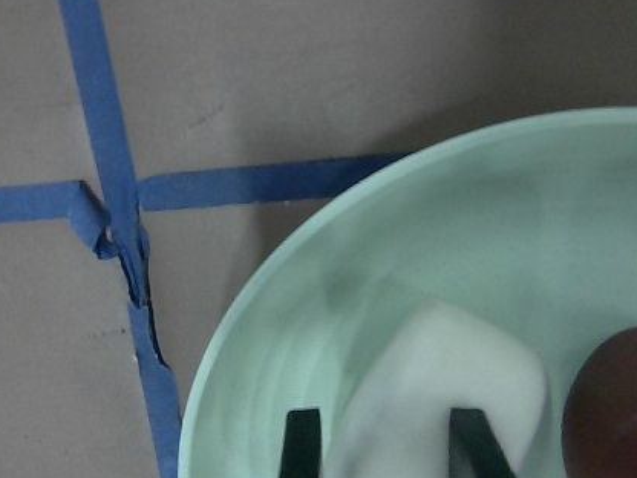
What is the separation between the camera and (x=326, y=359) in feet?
0.619

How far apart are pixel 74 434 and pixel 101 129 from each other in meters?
0.094

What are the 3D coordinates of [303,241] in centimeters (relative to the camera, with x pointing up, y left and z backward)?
(0.0, 0.3, -15.4)

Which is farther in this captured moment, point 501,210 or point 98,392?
point 98,392

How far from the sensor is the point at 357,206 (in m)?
0.154

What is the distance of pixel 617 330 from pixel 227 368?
0.098m

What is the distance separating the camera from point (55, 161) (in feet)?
0.611

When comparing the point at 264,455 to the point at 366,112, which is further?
the point at 264,455

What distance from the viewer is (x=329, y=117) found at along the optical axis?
174 millimetres

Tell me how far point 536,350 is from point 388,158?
6.3 cm

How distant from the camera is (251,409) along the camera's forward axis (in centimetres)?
18.8

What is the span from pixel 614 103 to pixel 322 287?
8.2 cm

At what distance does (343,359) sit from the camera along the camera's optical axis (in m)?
0.189

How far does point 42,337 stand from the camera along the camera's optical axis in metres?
0.205

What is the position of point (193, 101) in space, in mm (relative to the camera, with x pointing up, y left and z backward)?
(34, 31, -177)

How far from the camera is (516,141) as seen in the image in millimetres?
147

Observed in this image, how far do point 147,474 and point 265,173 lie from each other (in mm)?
101

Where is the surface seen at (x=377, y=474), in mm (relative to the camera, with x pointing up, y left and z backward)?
(-52, -13, -159)

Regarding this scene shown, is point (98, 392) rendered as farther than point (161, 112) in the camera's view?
Yes

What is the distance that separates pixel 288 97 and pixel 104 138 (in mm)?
49

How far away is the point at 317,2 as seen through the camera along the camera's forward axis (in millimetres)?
165

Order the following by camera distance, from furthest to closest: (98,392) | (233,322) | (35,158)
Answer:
(98,392), (35,158), (233,322)

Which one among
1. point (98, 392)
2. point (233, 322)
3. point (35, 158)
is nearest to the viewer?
point (233, 322)
